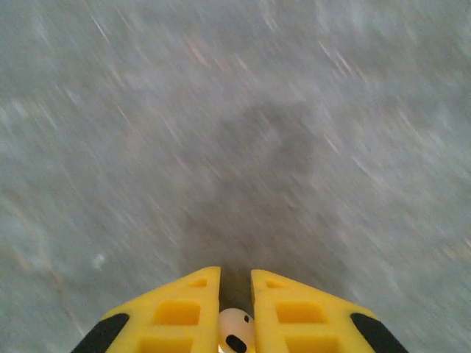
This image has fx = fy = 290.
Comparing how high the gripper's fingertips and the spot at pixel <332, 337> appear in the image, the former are higher.
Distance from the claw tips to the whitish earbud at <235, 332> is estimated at 16 mm.
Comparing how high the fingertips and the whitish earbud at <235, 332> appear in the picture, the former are higher.
